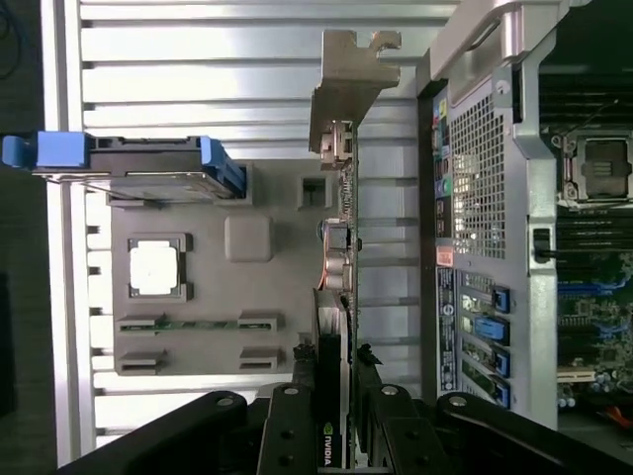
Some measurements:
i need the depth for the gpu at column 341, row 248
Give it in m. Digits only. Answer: 0.155
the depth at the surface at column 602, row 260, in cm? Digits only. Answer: 37.6
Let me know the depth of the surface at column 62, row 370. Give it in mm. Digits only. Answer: 378
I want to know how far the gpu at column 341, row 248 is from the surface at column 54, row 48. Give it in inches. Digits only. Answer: 15.5
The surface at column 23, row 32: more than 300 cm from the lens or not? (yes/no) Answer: No.
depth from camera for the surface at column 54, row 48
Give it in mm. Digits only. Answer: 376
